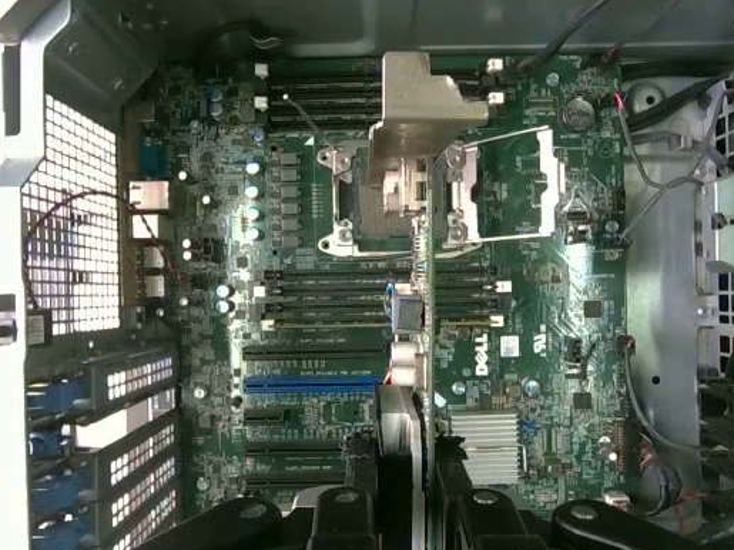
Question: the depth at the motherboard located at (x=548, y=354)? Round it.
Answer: 35 centimetres

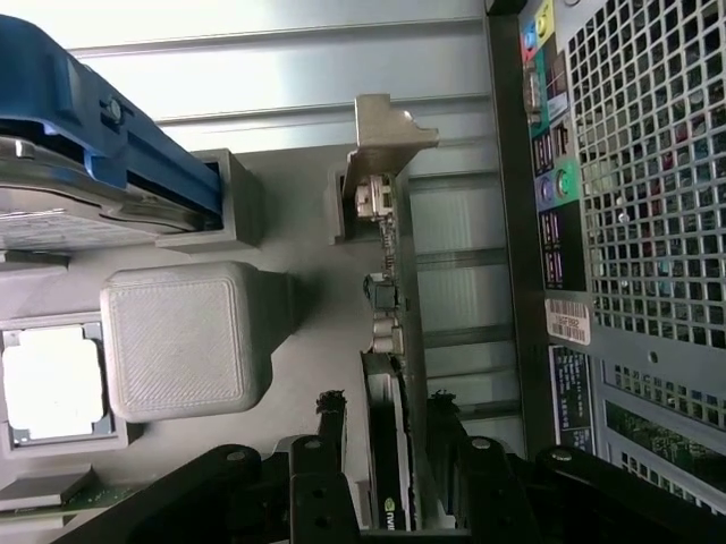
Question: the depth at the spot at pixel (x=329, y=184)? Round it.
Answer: 19 centimetres

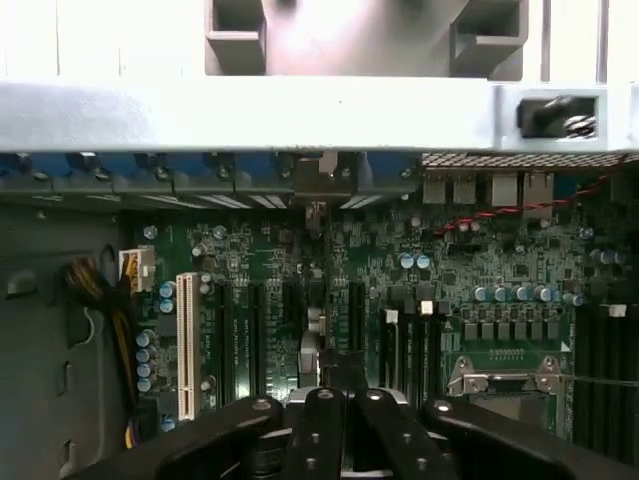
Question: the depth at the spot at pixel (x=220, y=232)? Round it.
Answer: 24 centimetres

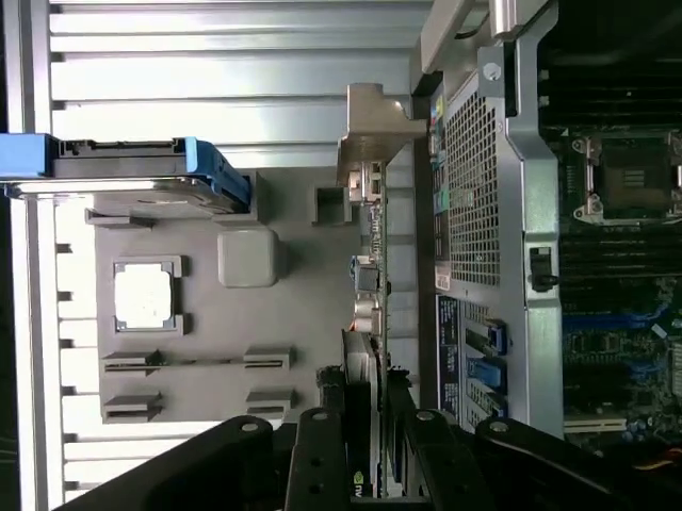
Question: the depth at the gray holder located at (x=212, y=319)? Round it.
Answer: 35 centimetres

